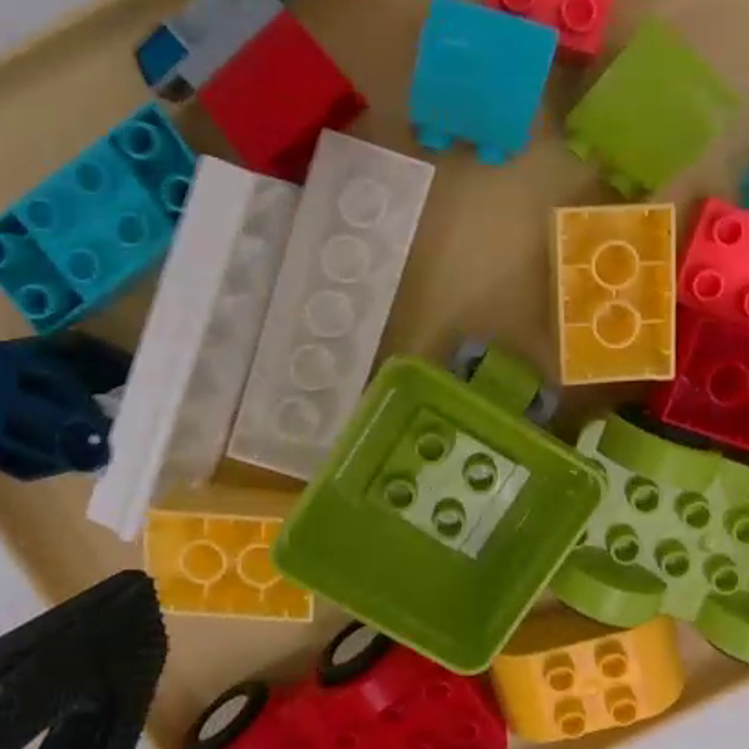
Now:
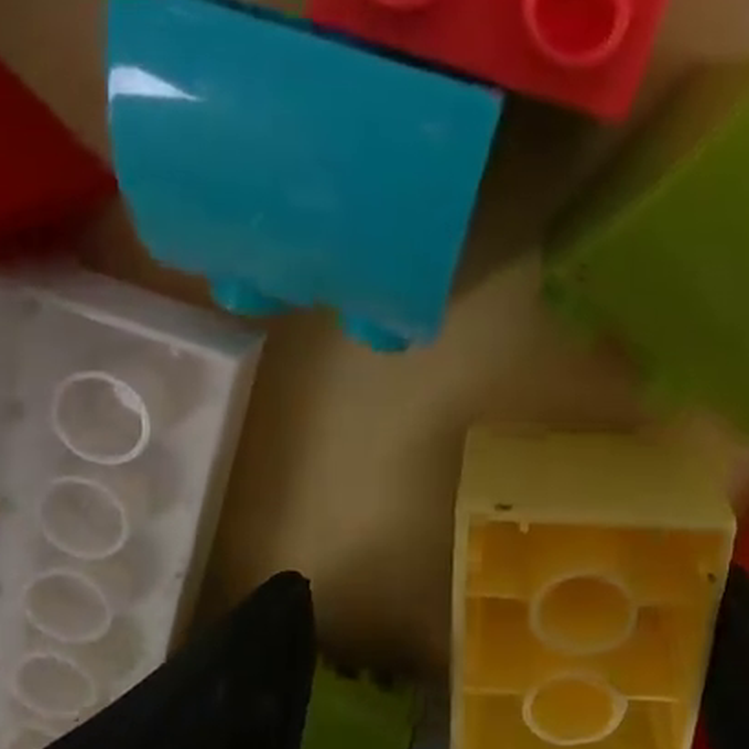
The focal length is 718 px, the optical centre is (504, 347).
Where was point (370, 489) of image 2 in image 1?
[477, 264]
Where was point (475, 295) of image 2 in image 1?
[530, 156]
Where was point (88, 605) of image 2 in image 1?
[339, 315]
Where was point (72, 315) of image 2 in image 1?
[361, 149]
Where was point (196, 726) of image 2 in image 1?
on the gripper
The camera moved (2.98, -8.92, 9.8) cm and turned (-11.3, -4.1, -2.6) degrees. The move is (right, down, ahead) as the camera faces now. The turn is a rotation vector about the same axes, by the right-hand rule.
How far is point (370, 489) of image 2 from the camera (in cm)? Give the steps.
Same point in image 1: (477, 264)
Lens distortion: small
With the camera's turn undone = (477, 264) rotated by (11.3, 4.1, 2.6) degrees = (536, 115)
Shift in y = 115 - 489 = -374 px
Pixels from centre = 115 - 347 = -232 px
Depth = (focal length · move down - pixels from centre · move ahead) / shift = (718 · (-8.92) - (-232) · 9.8) / (-374) = (-6404.56 - (-2273.6)) / (-374) = -4130.96 / (-374) = 11.0 cm
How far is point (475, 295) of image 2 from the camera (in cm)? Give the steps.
Same point in image 1: (530, 156)
Lens distortion: small
With the camera's turn undone = (530, 156) rotated by (11.3, 4.1, 2.6) degrees = (599, -5)
Shift in y = -5 - 295 = -300 px
Pixels from centre = -5 - 347 = -352 px
Depth = (focal length · move down - pixels from centre · move ahead) / shift = (718 · (-8.92) - (-352) · 9.8) / (-300) = (-6404.56 - (-3449.6)) / (-300) = -2954.96 / (-300) = 9.8 cm
